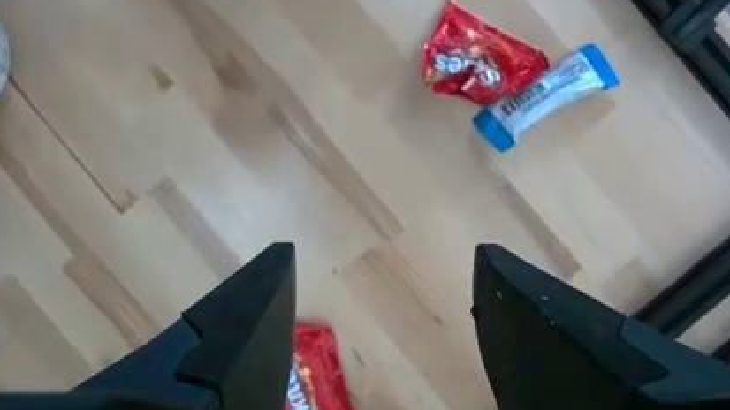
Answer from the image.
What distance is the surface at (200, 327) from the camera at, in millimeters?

Looks like 71 mm.

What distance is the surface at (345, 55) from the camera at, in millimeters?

Looks like 386 mm.

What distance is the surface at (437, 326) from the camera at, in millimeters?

Looks like 400 mm.

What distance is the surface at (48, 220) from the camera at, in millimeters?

Looks like 393 mm.

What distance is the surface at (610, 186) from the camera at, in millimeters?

Looks like 393 mm.

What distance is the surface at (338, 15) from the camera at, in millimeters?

Looks like 384 mm.

